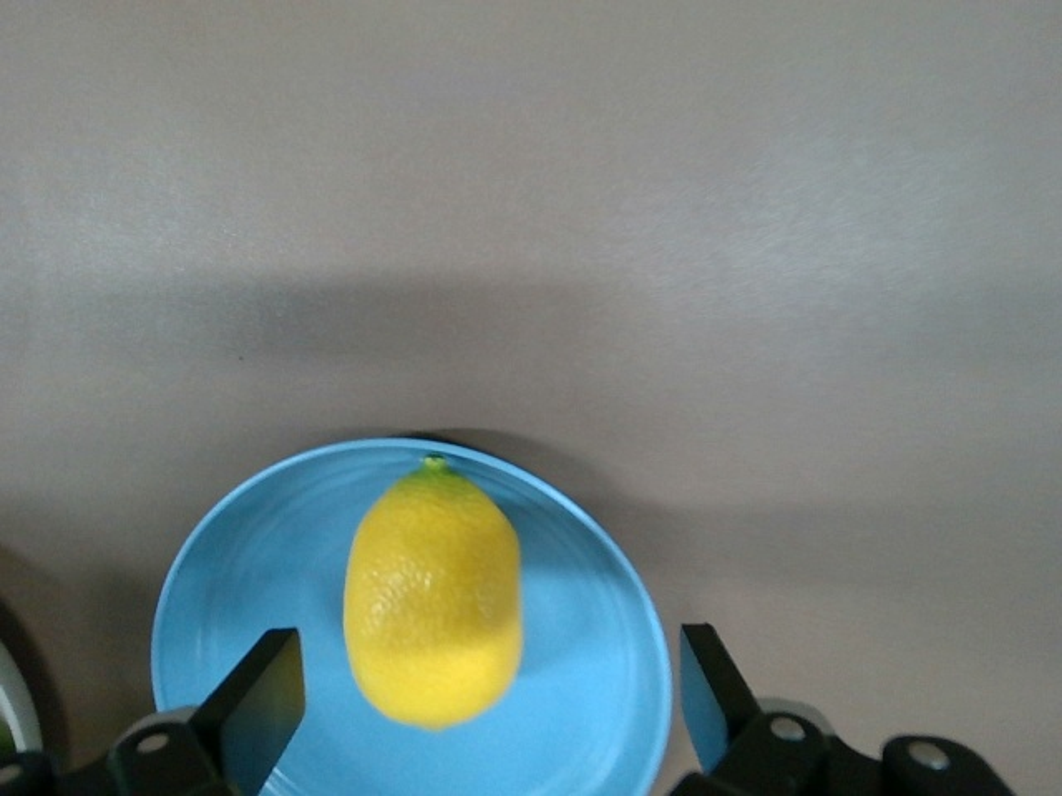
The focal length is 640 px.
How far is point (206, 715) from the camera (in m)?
0.114
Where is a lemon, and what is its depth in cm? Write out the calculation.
Location: (433, 630)
Edge pixels: (433, 455), (433, 728)
Size in the image = 728 − 455 = 273 px
Physical size ≈ 9.0 cm
Distance from the camera = focal length × physical size ÷ size in the image = 640 × 9.0 ÷ 273 = 21.1 cm
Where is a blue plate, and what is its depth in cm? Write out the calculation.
Location: (581, 722)
Edge pixels: (156, 616), (656, 616)
Size in the image = 656 − 156 = 500 px
Physical size ≈ 18.4 cm
Distance from the camera = focal length × physical size ÷ size in the image = 640 × 18.4 ÷ 500 = 23.6 cm
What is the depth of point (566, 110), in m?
0.224
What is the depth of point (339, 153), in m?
0.231
